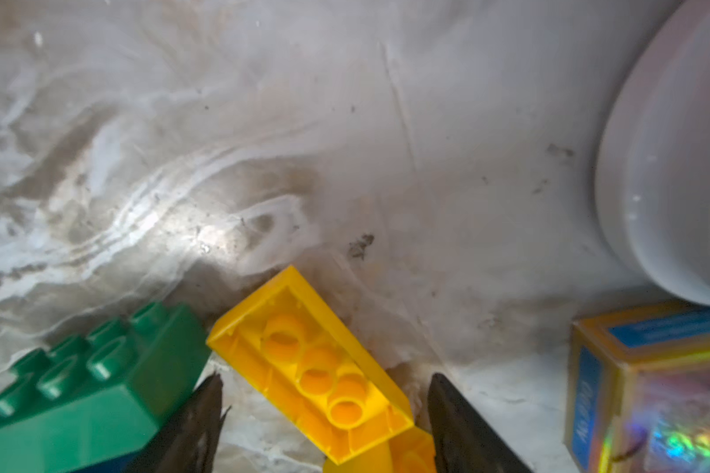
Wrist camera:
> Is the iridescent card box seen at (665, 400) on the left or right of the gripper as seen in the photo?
right
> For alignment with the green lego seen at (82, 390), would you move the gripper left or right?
left
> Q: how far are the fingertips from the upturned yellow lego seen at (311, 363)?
11 mm
